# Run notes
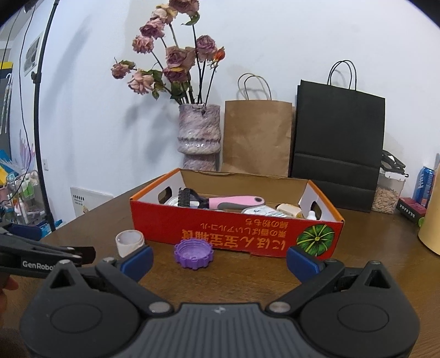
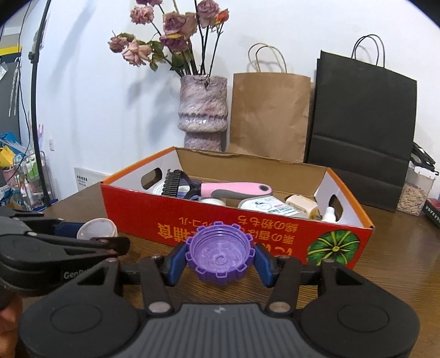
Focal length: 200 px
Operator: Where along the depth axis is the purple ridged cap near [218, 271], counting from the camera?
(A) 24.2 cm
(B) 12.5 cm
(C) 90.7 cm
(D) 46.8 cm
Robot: B
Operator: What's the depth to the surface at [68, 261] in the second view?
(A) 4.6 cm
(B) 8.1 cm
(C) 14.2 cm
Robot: B
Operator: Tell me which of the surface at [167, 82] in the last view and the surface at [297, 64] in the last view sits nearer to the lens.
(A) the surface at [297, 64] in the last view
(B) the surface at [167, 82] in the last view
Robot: A
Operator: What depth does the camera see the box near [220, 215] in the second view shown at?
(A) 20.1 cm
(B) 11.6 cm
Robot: A
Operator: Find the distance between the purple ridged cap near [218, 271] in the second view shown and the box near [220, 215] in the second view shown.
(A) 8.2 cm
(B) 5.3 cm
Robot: A
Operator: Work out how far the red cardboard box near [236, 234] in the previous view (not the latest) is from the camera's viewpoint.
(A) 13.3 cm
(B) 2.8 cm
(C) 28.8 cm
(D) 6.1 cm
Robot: C
